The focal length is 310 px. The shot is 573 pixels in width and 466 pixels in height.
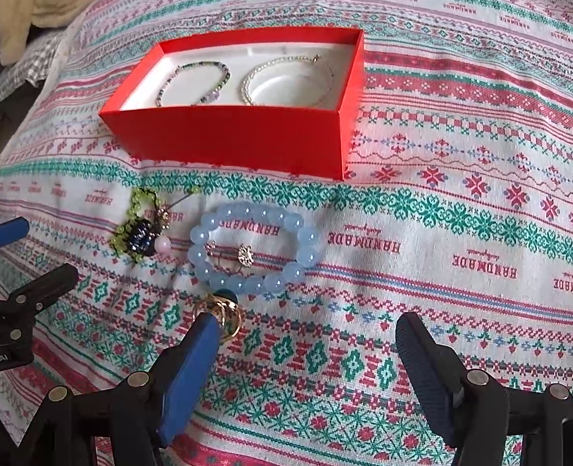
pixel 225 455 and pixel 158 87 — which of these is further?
pixel 158 87

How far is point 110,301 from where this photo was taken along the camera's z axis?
0.18 meters

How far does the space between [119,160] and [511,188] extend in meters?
0.29

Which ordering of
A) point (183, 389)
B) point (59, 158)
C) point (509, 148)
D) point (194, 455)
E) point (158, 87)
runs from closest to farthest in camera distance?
point (183, 389) → point (194, 455) → point (509, 148) → point (158, 87) → point (59, 158)

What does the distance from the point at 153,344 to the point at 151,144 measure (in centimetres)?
14.2

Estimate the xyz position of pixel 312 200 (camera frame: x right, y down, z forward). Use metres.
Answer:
(0.015, -0.019, 0.177)

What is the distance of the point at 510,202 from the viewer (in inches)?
5.71

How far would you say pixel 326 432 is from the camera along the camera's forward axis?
4.56 inches

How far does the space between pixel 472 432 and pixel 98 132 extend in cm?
33.3

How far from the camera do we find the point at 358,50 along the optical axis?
15.9cm

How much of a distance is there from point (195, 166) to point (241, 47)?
0.331 feet

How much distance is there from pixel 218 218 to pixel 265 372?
96mm

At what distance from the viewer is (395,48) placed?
0.712ft

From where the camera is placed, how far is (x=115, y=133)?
20.6 centimetres

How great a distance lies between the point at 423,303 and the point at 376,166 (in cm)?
9.0

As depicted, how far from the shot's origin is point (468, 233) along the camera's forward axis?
0.15 m

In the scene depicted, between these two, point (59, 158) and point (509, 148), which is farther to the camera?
point (59, 158)

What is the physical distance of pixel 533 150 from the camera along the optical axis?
155 millimetres

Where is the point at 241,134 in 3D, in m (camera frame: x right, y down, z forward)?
(-0.027, -0.058, 0.172)

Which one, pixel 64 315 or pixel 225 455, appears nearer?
pixel 225 455

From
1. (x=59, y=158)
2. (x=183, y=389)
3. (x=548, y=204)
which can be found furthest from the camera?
(x=59, y=158)

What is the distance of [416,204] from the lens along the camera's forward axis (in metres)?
0.16

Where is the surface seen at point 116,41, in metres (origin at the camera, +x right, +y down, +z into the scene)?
(-0.256, -0.280, 0.331)
